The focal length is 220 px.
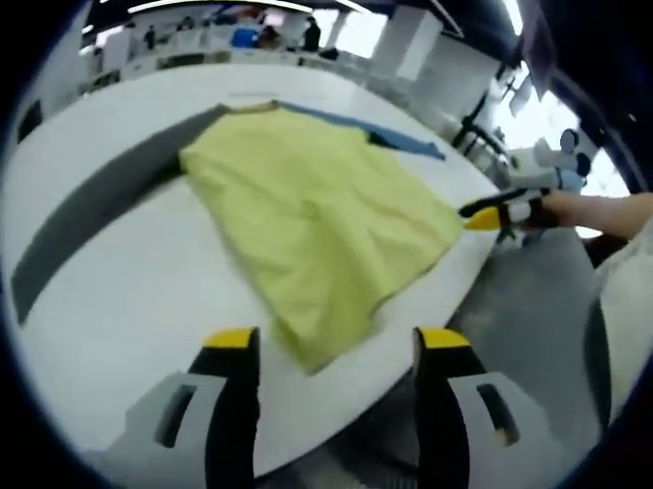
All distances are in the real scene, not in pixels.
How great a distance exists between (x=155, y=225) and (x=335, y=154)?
0.24 m

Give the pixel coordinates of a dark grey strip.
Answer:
[92,208]

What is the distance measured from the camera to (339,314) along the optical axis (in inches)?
5.93

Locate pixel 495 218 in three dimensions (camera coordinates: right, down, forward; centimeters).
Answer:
(19.8, -2.5, 21.4)

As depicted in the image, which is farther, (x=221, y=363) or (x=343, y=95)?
(x=343, y=95)

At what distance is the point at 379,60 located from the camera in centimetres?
323.6

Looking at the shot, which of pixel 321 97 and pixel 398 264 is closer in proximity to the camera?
pixel 398 264

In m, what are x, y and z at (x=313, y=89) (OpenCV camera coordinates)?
(-0.068, -0.488, 0.584)

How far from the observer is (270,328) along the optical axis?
133 millimetres

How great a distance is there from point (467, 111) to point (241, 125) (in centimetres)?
517.9

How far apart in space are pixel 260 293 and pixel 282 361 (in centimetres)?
5.0

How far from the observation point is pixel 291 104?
39.6 centimetres

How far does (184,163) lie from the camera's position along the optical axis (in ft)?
0.60

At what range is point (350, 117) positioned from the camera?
18.36 inches

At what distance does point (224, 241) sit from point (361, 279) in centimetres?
11.2

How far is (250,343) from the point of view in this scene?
82 millimetres

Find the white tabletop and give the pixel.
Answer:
(112, 306)

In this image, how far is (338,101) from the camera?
0.55 meters

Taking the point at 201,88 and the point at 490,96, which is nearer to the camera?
the point at 201,88
